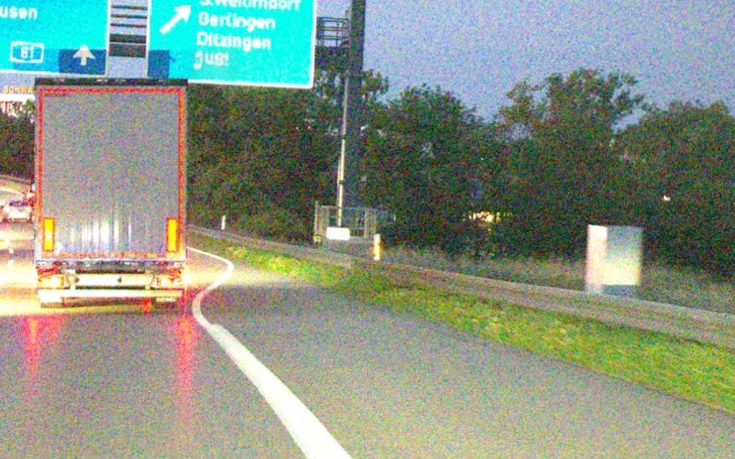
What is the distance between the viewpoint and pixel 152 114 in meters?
46.0

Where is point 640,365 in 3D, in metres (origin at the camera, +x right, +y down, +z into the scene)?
(2.83, 1.41, 29.57)

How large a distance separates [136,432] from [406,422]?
2.34 m

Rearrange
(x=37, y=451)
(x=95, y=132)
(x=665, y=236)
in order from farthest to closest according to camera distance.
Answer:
(x=95, y=132) > (x=665, y=236) > (x=37, y=451)

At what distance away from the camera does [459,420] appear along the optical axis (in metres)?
22.6

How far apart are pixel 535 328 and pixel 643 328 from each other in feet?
15.0

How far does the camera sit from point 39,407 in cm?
2370

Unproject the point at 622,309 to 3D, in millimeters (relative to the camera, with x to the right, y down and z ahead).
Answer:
(3033, 949, 33909)

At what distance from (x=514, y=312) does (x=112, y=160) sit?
27.6 feet

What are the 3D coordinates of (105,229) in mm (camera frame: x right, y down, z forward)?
(-4267, -2, 45956)

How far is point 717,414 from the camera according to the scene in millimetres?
23394

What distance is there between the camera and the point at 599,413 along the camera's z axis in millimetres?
23559

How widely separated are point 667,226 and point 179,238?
10.1 m

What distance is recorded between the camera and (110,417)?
22.5 meters

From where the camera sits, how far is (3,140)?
150 feet

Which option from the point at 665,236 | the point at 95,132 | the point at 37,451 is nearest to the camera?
the point at 37,451

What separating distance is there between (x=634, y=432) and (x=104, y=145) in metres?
25.5

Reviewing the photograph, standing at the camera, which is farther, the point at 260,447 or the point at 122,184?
the point at 122,184

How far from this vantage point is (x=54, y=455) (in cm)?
1880

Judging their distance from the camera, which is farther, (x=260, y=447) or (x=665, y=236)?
(x=665, y=236)

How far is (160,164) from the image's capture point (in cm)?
4600

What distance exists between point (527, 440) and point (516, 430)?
1152mm
